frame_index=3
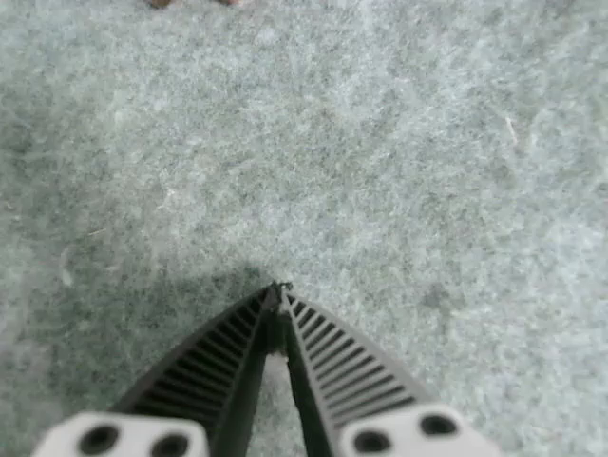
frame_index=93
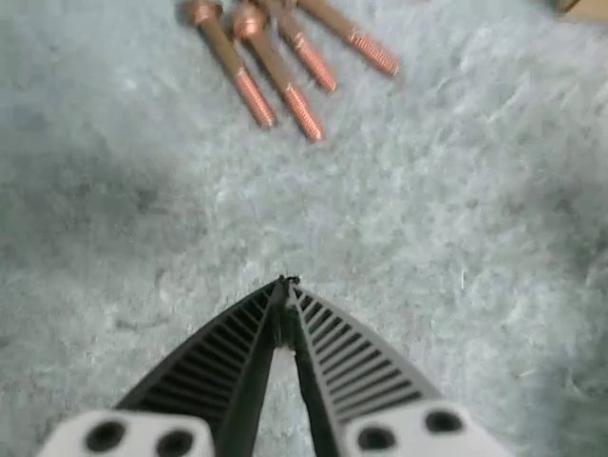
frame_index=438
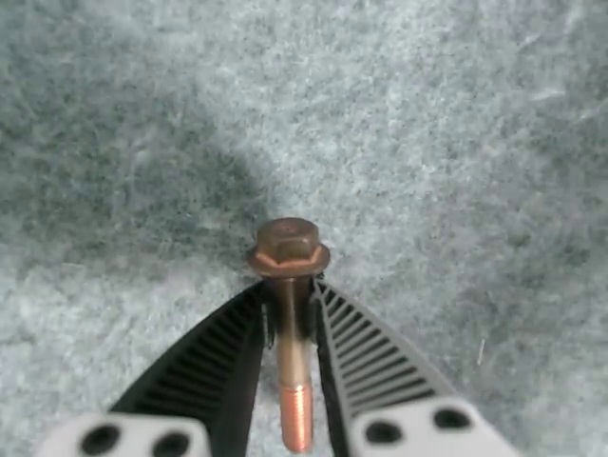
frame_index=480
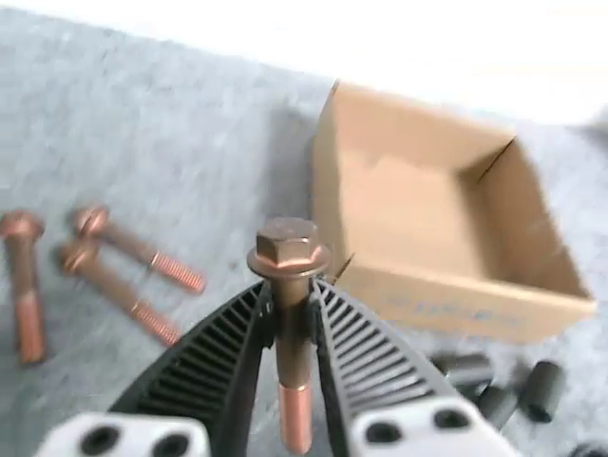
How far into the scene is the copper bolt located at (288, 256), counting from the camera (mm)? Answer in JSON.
{"estimate_mm": 109}
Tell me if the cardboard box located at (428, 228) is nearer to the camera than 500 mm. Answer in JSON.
{"estimate": true}
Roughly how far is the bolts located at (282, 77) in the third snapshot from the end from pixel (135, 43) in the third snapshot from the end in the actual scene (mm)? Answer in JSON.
{"estimate_mm": 75}
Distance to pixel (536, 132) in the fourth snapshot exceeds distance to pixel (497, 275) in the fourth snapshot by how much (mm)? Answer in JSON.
{"estimate_mm": 165}
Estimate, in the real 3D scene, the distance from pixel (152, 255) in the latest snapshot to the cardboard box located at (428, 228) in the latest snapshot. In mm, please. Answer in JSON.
{"estimate_mm": 200}
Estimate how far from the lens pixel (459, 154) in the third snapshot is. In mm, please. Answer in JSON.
{"estimate_mm": 140}
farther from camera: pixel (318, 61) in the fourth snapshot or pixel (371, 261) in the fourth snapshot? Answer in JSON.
{"estimate": "pixel (318, 61) in the fourth snapshot"}
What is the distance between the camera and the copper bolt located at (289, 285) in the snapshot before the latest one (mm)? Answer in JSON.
{"estimate_mm": 115}
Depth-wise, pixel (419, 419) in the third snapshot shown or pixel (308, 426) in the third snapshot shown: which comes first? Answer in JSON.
{"estimate": "pixel (419, 419) in the third snapshot shown"}
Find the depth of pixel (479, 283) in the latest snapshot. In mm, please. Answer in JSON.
{"estimate_mm": 230}
